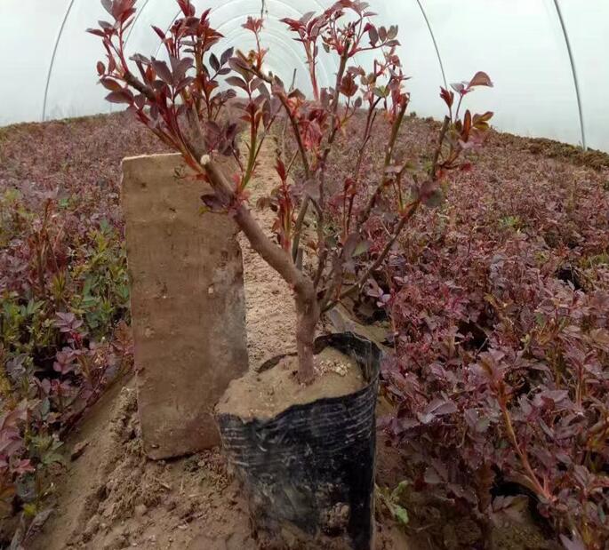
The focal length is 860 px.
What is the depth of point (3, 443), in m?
0.585
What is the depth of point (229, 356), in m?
0.705
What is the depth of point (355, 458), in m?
0.583
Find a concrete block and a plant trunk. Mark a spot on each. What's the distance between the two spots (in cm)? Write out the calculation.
Concrete block: at (180, 304), depth ≈ 68.7 cm
Plant trunk: at (306, 332), depth ≈ 60.6 cm
Gap in the image plane ≈ 10.2 cm
Depth gap = 68.7 - 60.6 = 8.1 cm
Distance = √(gap in the image plane² + depth gap²) = √(10.2² + 8.1²) = 13.0 cm
